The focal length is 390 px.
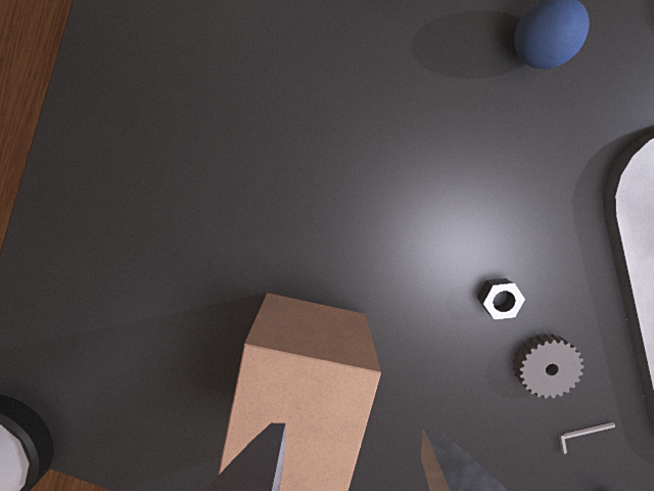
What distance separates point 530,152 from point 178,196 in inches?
9.88

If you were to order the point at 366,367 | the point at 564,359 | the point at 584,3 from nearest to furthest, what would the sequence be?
1. the point at 366,367
2. the point at 584,3
3. the point at 564,359

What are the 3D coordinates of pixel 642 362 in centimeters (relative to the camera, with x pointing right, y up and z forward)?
(24.1, -9.0, 30.1)

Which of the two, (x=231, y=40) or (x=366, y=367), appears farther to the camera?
(x=231, y=40)

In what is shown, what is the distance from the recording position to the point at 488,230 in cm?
28.7

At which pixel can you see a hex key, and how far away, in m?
(581,432), 0.318 m

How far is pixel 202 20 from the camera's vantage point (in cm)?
25.8

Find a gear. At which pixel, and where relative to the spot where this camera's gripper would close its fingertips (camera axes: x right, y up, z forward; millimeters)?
(548,365), offset (166, -41, 201)

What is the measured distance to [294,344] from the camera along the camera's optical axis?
22.5cm

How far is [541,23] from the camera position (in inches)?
8.95

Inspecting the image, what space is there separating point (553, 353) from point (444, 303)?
8.8 centimetres

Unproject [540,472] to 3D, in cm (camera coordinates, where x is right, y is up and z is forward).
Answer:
(17.8, -18.9, 32.9)

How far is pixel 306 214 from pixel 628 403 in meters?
0.300

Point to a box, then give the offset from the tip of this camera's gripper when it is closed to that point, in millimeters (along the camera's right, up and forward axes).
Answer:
(306,390), offset (-19, -27, 110)

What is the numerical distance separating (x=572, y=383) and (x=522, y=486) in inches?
4.18

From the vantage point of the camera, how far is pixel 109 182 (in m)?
0.279

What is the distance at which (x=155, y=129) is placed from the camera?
0.272m

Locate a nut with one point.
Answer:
(507, 305)

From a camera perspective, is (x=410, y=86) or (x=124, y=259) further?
(x=124, y=259)

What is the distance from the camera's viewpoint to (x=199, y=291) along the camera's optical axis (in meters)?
0.296

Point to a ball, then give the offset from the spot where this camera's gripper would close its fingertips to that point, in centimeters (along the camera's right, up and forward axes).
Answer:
(551,33), offset (12.1, 17.4, 11.9)

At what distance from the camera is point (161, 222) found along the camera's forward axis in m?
0.285
